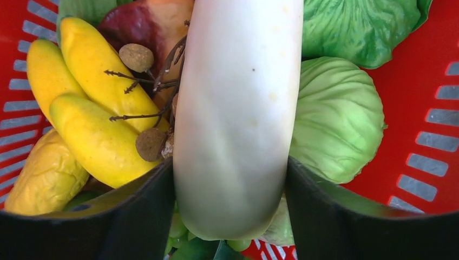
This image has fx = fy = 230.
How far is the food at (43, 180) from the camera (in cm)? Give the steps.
Actual span ~ 4.6 cm
Opposite edges: (24, 165), (69, 200)
Span in pixels = sqrt((69 - 24)**2 + (200 - 165)**2) = 57 px
Distance from the camera = focal length * actual span / span in pixels = 230 * 4.6 / 57 = 18.6 cm
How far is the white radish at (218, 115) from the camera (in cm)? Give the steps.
Actual span ~ 5.9 cm
Opposite edges: (176, 111), (293, 124)
Span in pixels = sqrt((293 - 176)**2 + (124 - 111)**2) = 118 px
Distance from the camera = focal length * actual span / span in pixels = 230 * 5.9 / 118 = 11.5 cm
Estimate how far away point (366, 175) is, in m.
0.175
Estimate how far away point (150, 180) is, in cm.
10.1
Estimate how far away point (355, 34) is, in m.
0.166
